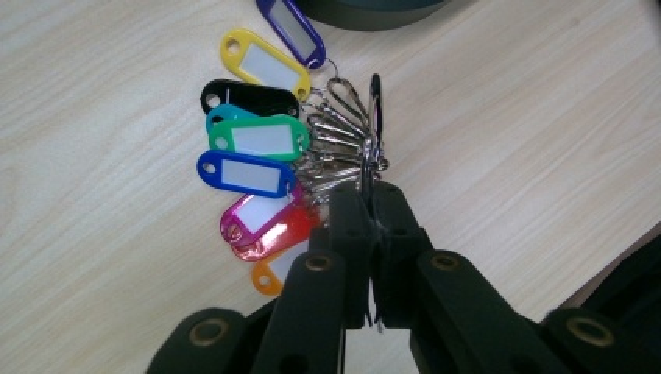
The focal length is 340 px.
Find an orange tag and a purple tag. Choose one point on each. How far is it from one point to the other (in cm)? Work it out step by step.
Orange tag: at (268, 275), depth ~ 18.0 cm
Purple tag: at (292, 27), depth ~ 16.9 cm
Gap in the image plane ~ 12.8 cm
Depth gap = 18.0 - 16.9 = 1.1 cm
Distance = sqrt(gap in the image plane**2 + depth gap**2) = sqrt(12.8**2 + 1.1**2) = 12.8 cm
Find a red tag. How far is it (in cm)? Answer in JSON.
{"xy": [275, 236], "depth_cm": 17.5}
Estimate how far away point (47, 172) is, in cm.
15.5
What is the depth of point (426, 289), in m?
0.066
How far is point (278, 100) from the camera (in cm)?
16.2
